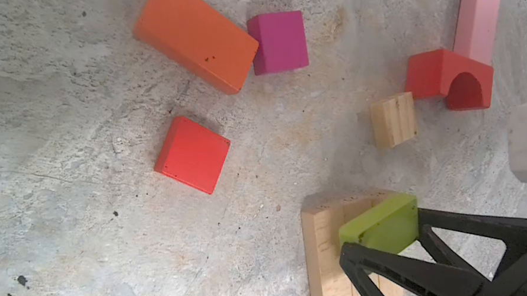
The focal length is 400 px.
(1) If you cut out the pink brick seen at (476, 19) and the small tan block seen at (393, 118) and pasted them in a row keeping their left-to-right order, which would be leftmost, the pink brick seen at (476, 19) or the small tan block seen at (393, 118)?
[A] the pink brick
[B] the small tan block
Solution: [B] the small tan block
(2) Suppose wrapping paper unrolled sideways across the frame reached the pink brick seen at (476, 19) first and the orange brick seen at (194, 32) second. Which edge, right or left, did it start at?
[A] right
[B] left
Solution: [A] right
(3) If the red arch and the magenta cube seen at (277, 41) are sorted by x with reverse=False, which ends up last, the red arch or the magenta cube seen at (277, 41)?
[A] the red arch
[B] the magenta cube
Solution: [A] the red arch
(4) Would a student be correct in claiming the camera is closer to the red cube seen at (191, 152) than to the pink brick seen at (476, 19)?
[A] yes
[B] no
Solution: [A] yes
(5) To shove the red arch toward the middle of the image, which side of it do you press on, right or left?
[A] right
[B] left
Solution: [A] right
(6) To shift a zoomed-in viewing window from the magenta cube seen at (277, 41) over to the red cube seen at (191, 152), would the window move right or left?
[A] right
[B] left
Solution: [B] left
